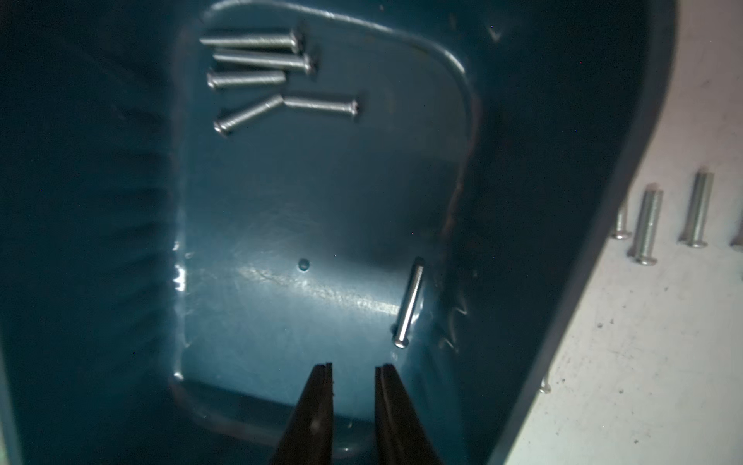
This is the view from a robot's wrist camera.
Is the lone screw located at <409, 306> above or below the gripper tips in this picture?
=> The lone screw located at <409, 306> appears above the gripper tips in the picture.
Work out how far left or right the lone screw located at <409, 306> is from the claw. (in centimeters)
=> The arm's lateral step to align the jaws with the lone screw located at <409, 306> is 2.5 cm to the right.
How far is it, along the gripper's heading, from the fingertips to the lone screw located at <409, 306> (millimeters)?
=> For the fingertips to be even with the lone screw located at <409, 306>, the arm must advance 47 mm.
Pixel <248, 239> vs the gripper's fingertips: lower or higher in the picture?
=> In the picture, pixel <248, 239> appears higher than the gripper's fingertips.
